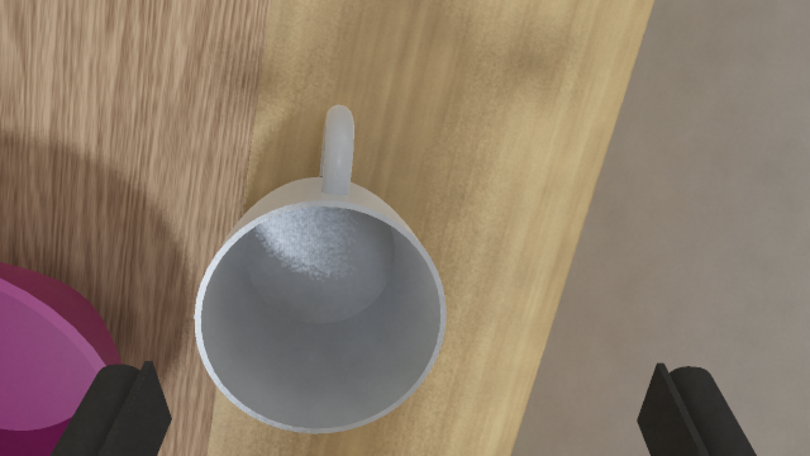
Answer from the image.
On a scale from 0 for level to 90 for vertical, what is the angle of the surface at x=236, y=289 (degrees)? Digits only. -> 84
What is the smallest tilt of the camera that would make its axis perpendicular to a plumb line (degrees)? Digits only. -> 74
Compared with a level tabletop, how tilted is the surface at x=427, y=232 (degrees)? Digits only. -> 0
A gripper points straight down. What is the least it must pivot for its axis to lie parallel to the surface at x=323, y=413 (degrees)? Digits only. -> 0
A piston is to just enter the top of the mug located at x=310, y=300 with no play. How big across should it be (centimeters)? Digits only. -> 8.2
